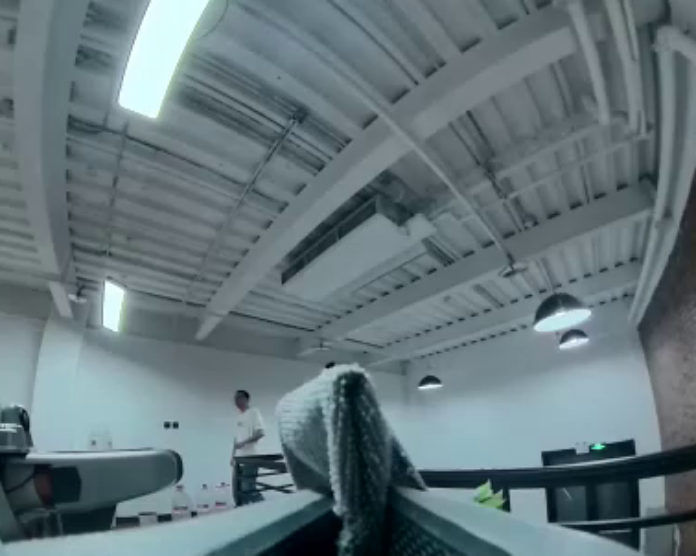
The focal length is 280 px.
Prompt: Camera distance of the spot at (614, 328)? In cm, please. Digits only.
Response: 392.8

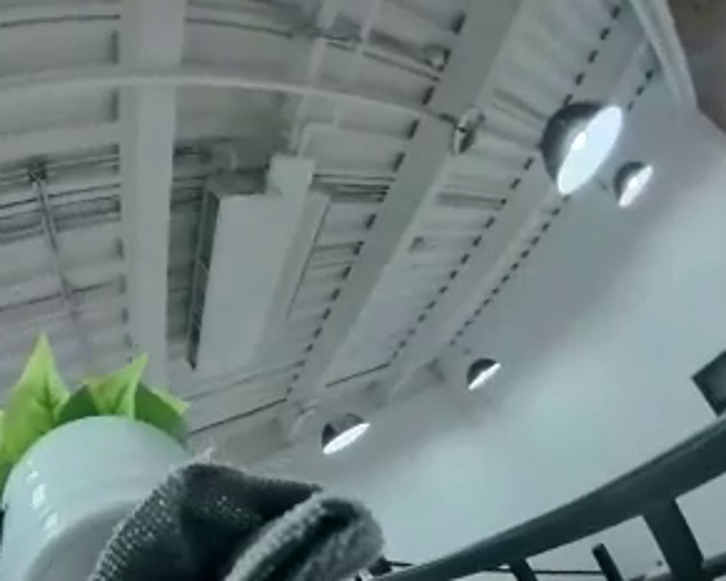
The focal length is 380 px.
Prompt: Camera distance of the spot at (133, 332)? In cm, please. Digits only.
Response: 212.0

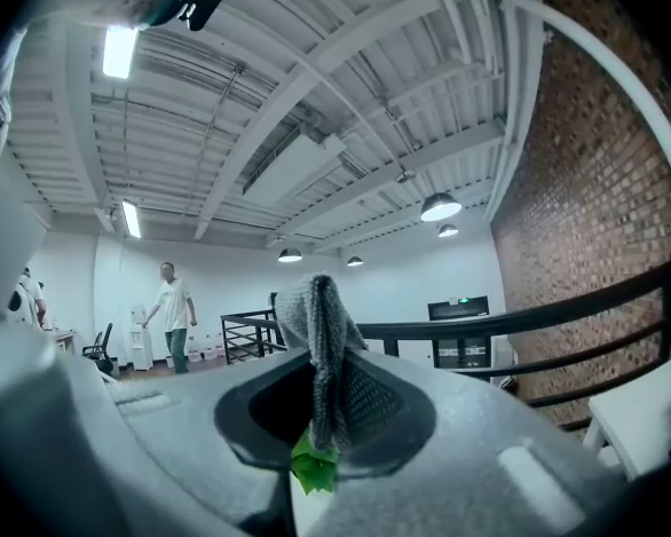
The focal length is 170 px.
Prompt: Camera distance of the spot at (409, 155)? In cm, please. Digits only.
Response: 222.6

